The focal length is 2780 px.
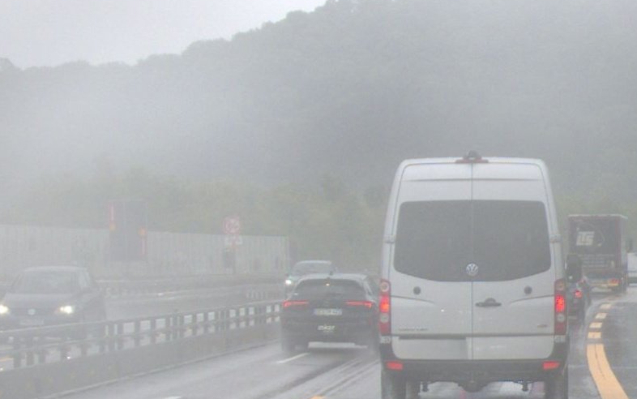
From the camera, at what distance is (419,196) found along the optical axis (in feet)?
91.7

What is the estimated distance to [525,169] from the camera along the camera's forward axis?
27.9 meters

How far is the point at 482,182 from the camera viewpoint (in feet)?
91.6

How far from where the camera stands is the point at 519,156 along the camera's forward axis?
2789 centimetres

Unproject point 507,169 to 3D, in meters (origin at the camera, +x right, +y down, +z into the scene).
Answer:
(1.90, -0.30, 27.89)

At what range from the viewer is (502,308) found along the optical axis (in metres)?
27.7

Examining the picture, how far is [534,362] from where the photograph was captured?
27.8 meters

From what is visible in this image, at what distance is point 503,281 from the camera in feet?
91.1

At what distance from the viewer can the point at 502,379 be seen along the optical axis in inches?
1121

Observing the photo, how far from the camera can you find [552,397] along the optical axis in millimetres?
27743
